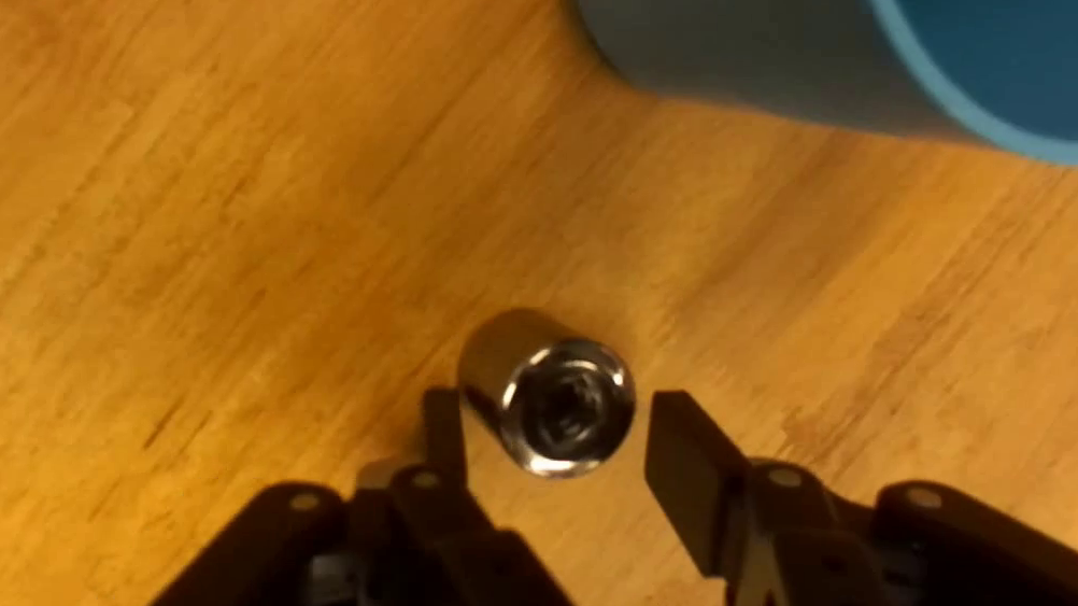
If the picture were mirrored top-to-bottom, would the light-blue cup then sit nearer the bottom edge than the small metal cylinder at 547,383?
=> yes
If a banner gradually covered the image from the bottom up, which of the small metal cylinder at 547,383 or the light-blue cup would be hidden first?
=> the small metal cylinder
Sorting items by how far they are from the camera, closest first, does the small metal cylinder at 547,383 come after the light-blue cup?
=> yes
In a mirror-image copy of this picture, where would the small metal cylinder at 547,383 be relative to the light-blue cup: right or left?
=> right
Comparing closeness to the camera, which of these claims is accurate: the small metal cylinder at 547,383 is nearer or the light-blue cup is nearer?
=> the light-blue cup is nearer
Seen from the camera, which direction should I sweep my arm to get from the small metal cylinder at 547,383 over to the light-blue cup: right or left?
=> right
